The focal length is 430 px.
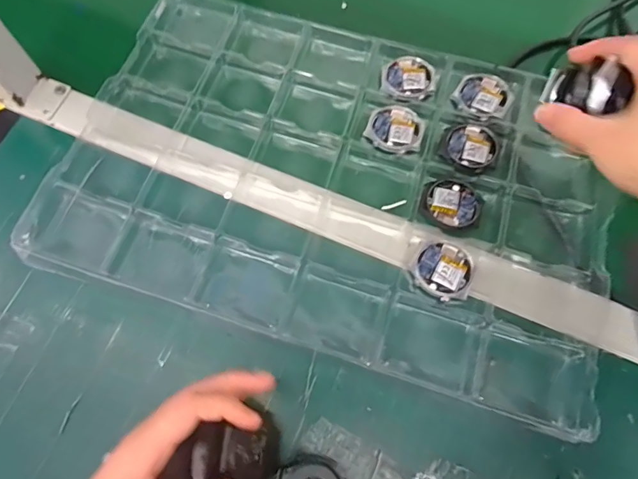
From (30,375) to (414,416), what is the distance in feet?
0.942

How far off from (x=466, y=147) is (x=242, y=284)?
23.0cm

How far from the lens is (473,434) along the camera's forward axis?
31.2 cm

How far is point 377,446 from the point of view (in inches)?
12.10

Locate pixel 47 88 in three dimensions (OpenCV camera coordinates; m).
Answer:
(-0.255, -0.142, 0.387)

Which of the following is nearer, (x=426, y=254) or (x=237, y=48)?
(x=426, y=254)

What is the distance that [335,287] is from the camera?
1.115 ft

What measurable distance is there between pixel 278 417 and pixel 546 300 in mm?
231

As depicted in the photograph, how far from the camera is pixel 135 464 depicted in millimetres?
236

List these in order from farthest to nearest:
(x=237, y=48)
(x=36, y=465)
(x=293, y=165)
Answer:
1. (x=237, y=48)
2. (x=293, y=165)
3. (x=36, y=465)

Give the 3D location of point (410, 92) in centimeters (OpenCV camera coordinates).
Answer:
(8.5, -13.9, 40.8)

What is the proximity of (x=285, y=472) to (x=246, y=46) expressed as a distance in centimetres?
38.5

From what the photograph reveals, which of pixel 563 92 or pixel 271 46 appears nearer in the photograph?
pixel 563 92

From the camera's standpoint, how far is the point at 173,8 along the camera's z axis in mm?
429

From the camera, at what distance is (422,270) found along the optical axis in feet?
1.125

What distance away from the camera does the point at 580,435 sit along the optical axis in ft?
0.986

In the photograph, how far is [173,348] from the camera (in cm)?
31.8

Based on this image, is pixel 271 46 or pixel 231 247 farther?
pixel 271 46

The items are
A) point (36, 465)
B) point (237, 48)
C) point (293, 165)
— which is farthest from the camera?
point (237, 48)

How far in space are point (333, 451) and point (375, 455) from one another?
3.0 centimetres

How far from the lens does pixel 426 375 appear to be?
321 millimetres

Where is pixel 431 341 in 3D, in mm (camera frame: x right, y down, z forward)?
(86, 79, 336)
